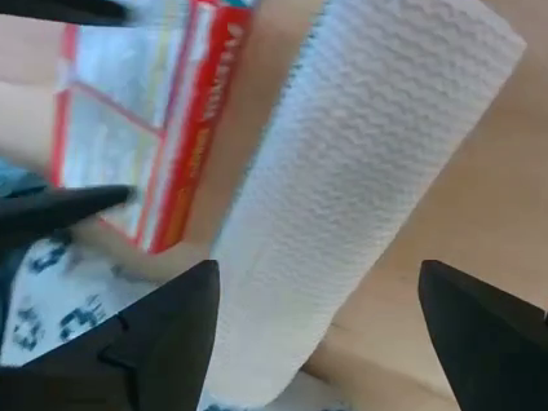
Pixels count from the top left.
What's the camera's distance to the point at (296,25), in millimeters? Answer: Roughly 145 millimeters.
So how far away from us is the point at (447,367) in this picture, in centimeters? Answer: Roughly 9.2 centimeters.
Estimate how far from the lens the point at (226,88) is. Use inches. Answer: Roughly 6.4 inches.
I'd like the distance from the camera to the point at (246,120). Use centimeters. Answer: Roughly 16.5 centimeters.
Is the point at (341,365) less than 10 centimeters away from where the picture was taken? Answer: No.
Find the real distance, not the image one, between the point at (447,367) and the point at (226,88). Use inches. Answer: Roughly 4.8 inches.
